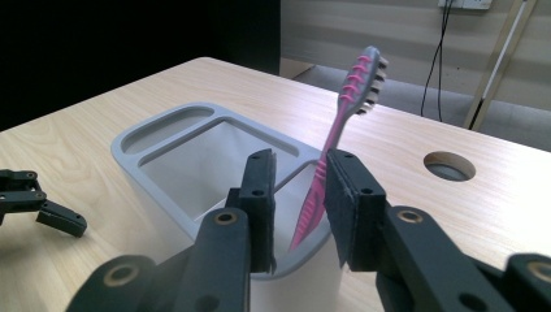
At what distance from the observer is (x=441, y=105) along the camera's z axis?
4.569ft

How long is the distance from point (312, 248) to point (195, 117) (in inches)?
5.71

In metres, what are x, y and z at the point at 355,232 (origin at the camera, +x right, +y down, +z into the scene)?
(0.021, 0.020, 0.075)

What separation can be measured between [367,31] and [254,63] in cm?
58.9

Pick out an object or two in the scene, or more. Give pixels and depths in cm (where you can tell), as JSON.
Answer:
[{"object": "holder", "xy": [161, 167], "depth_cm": 18.1}, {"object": "toothbrush", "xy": [338, 137]}]

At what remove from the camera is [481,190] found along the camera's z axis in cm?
27.2

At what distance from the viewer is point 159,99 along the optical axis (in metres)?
0.493

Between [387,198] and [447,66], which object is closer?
[387,198]

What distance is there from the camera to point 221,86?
0.516 meters

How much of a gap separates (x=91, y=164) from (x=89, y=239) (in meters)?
0.130

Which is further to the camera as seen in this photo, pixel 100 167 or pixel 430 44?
pixel 430 44

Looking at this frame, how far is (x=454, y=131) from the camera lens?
352mm

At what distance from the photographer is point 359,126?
377 millimetres

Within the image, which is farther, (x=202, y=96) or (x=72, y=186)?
(x=202, y=96)

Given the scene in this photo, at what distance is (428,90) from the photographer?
4.578ft

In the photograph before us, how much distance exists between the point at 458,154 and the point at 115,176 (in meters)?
0.398

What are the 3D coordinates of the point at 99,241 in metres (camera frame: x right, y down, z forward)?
(-0.162, 0.079, 0.259)

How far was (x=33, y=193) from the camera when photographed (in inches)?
9.60
